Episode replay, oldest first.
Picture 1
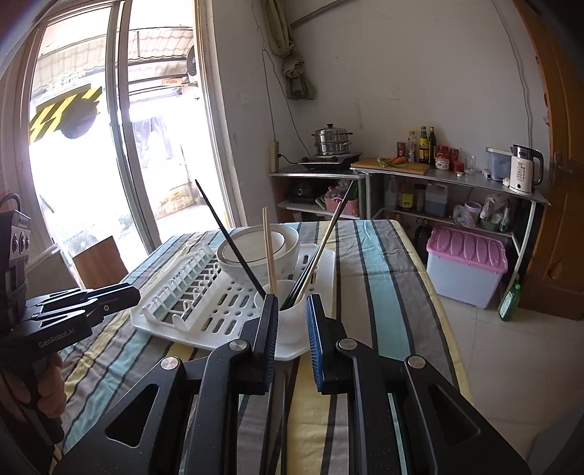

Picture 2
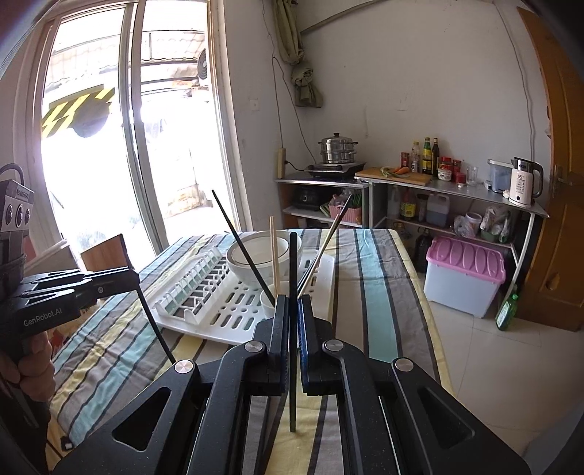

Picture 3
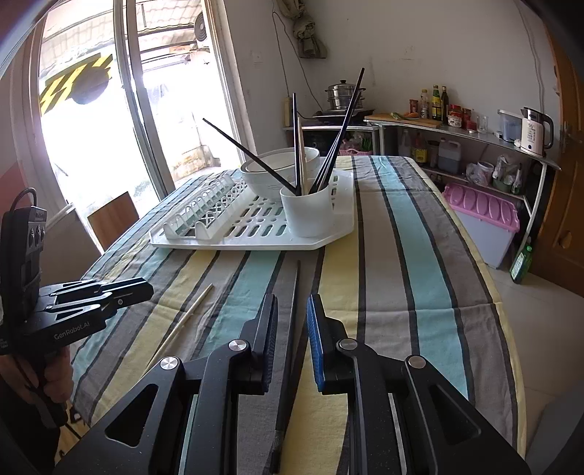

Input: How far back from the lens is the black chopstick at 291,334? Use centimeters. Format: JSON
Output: {"answer_cm": 20.3}
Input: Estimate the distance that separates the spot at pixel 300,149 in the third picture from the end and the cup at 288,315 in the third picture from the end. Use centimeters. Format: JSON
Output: {"answer_cm": 176.8}
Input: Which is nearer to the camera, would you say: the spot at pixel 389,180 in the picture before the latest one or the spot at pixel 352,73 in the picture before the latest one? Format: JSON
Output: {"answer": "spot at pixel 389,180 in the picture before the latest one"}
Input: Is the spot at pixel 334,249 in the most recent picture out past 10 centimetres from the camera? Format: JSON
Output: {"answer": true}
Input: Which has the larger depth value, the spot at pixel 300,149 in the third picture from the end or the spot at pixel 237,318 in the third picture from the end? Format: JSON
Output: {"answer": "spot at pixel 300,149 in the third picture from the end"}
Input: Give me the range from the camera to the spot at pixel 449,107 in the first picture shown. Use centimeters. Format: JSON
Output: {"answer_cm": 98.0}
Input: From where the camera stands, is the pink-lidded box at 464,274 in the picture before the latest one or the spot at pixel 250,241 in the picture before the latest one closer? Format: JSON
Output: {"answer": "spot at pixel 250,241 in the picture before the latest one"}
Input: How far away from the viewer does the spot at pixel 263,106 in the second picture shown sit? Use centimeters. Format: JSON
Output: {"answer_cm": 140.0}
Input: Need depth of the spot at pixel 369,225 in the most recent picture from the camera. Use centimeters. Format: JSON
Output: {"answer_cm": 32.3}
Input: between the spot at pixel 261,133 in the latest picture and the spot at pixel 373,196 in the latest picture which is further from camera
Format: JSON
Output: {"answer": "spot at pixel 261,133 in the latest picture"}
